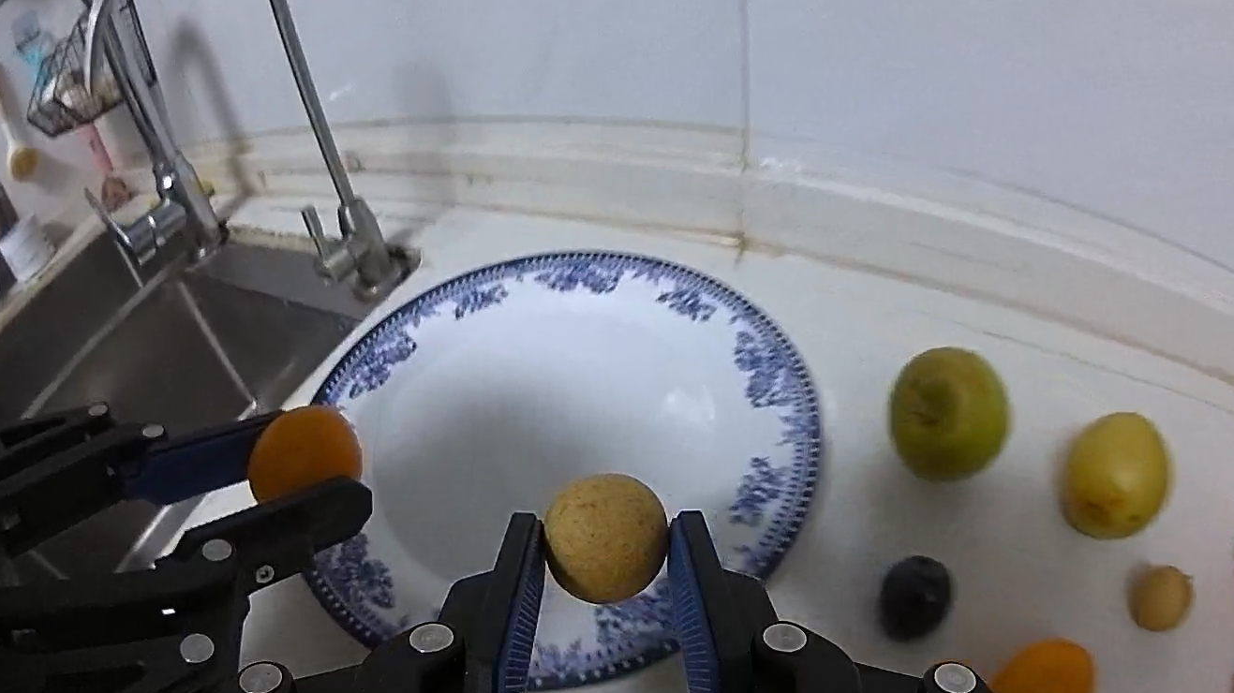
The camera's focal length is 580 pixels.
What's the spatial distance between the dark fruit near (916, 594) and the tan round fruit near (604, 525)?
Between the dark fruit near (916, 594) and the tan round fruit near (604, 525), the distance is 107 mm.
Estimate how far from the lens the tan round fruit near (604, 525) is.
The distance from the camera to the tan round fruit near (604, 525) comes out to 107 mm.
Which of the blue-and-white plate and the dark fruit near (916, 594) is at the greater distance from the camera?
Between the blue-and-white plate and the dark fruit near (916, 594), the more distant from the lens is the blue-and-white plate.
